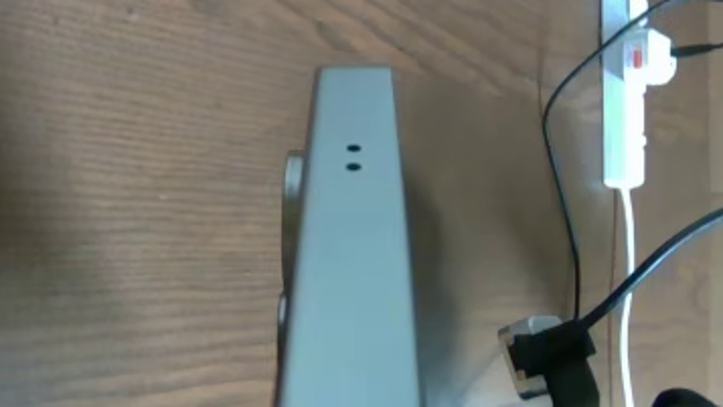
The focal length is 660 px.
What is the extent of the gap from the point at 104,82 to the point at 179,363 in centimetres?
12.2

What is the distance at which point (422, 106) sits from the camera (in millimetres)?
424

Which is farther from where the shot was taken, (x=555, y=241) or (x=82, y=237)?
(x=555, y=241)

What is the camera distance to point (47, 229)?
9.48 inches

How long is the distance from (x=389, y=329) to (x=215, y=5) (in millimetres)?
250

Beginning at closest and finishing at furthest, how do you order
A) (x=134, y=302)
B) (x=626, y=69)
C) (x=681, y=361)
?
(x=134, y=302), (x=626, y=69), (x=681, y=361)

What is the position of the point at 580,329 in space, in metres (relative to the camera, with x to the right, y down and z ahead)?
(0.122, 0.070, 0.365)

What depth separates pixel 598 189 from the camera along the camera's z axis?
0.65m

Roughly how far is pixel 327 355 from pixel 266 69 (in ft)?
0.85

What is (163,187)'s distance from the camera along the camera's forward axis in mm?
279

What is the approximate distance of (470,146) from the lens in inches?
18.51

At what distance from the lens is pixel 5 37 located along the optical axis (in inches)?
9.08

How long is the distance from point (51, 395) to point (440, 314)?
259 mm

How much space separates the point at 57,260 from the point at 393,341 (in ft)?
0.65

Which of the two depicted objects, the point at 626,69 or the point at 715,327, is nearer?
the point at 626,69

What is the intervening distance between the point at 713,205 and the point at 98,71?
99.0 cm

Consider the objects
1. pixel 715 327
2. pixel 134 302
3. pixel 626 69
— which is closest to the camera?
pixel 134 302

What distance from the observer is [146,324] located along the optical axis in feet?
0.89

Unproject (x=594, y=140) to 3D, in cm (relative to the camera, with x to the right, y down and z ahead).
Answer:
(22.8, -6.1, 64.5)

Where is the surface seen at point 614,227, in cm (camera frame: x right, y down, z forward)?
(26.5, 2.6, 68.8)

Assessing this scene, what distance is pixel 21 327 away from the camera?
0.765 ft

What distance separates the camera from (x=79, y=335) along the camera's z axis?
249mm

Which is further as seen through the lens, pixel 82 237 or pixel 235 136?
pixel 235 136
